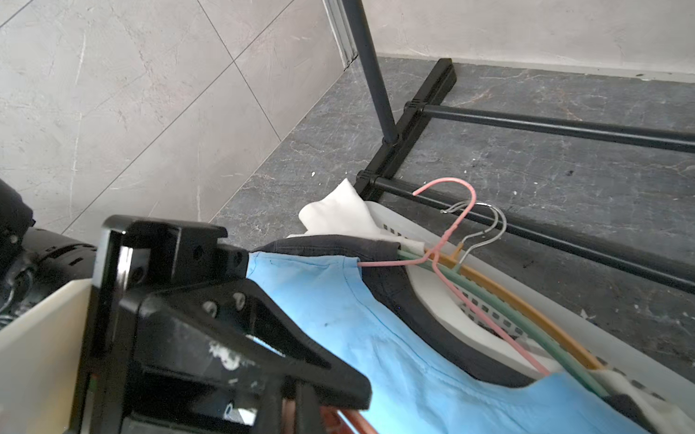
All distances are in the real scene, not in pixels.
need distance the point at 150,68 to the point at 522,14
Roughly 0.635 meters.
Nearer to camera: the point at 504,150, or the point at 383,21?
The point at 504,150.
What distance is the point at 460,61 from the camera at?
Roughly 0.666 meters.
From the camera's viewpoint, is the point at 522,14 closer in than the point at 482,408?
No.
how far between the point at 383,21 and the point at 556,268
Roughly 0.583 meters.
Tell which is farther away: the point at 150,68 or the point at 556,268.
The point at 150,68.
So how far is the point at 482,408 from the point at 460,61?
Roughly 0.607 meters.
